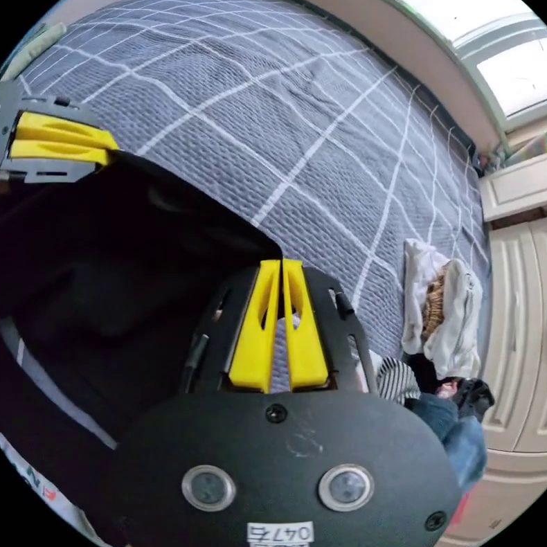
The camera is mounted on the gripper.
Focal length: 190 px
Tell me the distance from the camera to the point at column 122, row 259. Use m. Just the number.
0.161
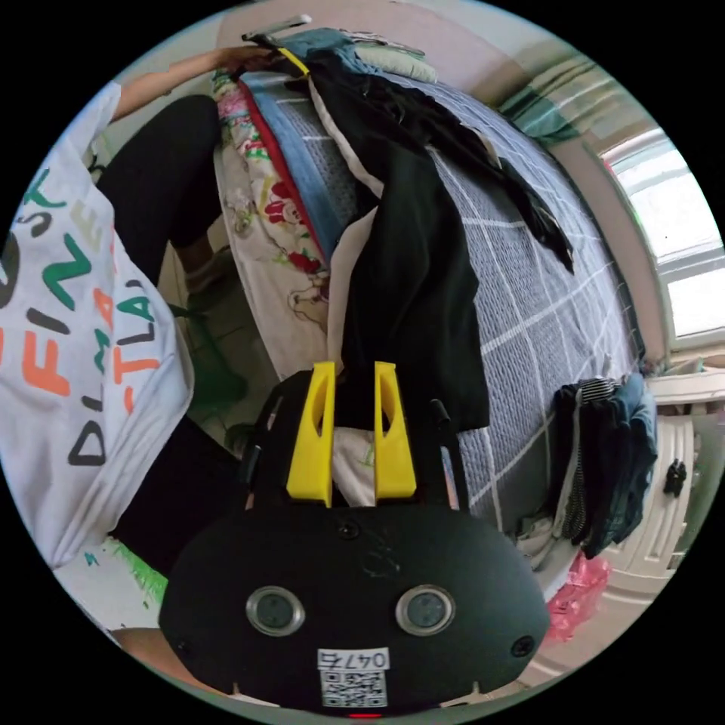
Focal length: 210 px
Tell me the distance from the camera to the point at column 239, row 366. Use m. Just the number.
0.539
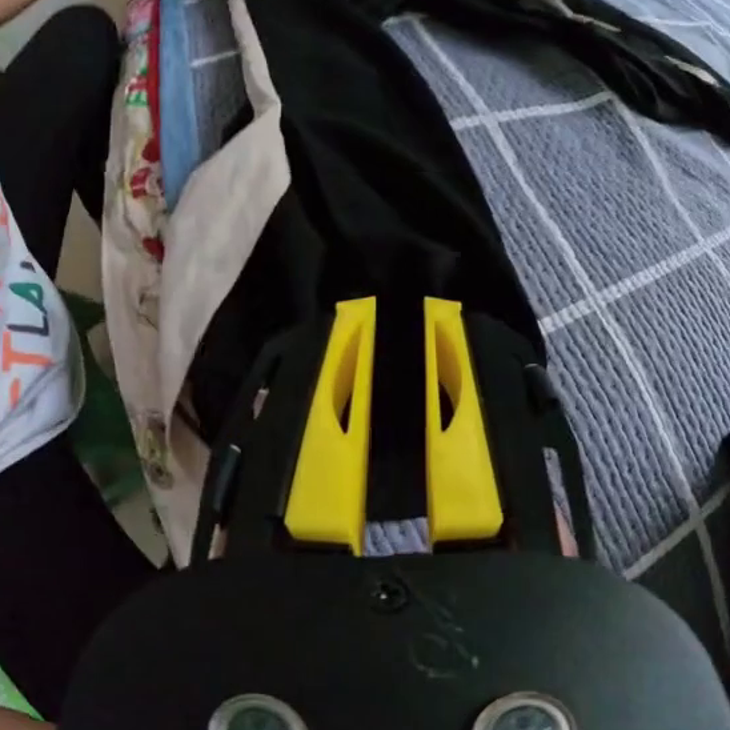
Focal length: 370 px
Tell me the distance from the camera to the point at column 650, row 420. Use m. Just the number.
0.192
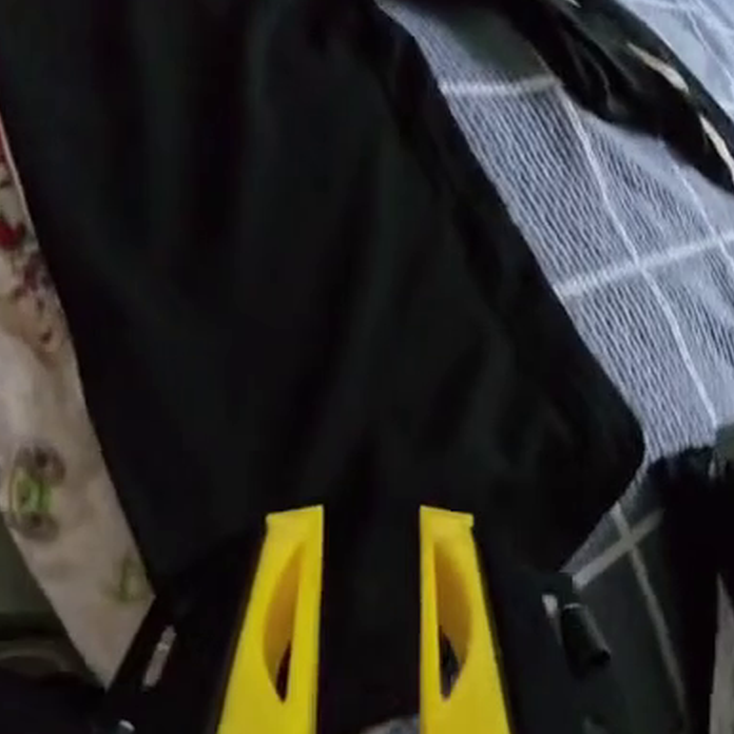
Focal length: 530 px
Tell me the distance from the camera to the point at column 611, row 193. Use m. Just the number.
0.412
